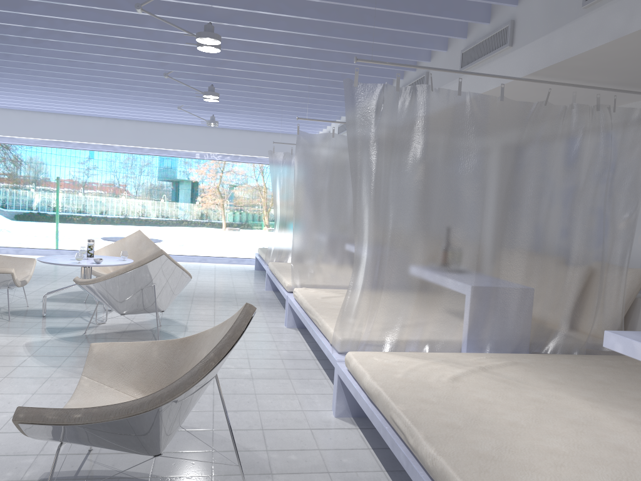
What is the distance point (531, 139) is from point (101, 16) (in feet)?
10.7

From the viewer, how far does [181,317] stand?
5417 mm

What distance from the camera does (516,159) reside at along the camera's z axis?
3.28 m

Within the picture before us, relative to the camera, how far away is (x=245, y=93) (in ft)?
22.5

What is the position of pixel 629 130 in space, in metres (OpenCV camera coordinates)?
(1.88, -0.67, 3.38)

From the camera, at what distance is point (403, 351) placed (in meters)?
3.14

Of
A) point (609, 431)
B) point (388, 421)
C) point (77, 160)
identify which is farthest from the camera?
point (77, 160)

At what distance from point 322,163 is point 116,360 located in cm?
317

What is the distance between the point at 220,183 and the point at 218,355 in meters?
10.1

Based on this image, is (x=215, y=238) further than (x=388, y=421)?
Yes

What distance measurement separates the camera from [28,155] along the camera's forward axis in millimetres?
11017

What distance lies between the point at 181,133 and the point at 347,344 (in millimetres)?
7590

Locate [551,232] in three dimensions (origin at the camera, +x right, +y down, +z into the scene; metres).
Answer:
(1.36, -0.05, 3.28)

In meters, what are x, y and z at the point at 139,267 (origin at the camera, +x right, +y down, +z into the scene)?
(-1.36, 0.20, 4.17)

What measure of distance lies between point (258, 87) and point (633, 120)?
14.0ft

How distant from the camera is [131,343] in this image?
258 centimetres

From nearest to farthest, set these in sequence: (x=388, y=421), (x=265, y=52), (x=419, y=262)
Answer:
1. (x=388, y=421)
2. (x=419, y=262)
3. (x=265, y=52)

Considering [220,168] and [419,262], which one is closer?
[419,262]

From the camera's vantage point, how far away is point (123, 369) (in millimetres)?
2479

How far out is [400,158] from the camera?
123 inches

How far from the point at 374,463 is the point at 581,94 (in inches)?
106

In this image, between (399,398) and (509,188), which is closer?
(399,398)

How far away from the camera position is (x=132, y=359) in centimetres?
252
